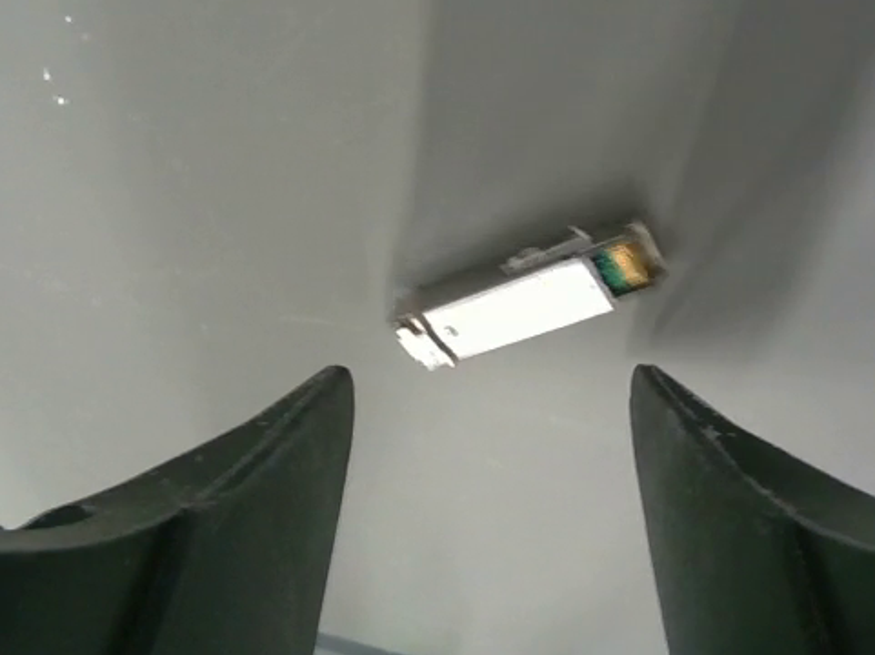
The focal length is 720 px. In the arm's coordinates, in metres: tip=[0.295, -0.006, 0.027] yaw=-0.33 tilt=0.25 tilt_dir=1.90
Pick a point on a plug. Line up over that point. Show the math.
Plug: pixel (528, 304)
Spot straight below the gripper: (498, 348)
Error right in the image ~ 0.007 m
Error up in the image ~ 0.015 m
Image right, in the arm's axes = (cos(yaw), sin(yaw)) = (cos(-0.33), sin(-0.33)) = (0.946, -0.324)
Image up, in the arm's axes = (-sin(yaw), cos(yaw)) = (0.324, 0.946)
Move = error right * image right + error up * image up = 0.007 * (0.946, -0.324) + 0.015 * (0.324, 0.946) = (0.011, 0.012) m
New position = tip + move = (0.295, -0.006) + (0.011, 0.012) = (0.306, 0.006) m
Distance to move = sqrt(0.011**2 + 0.012**2) = 0.016 m
Lined up already (within 0.02 m)? 0.016 < 0.02, so yes
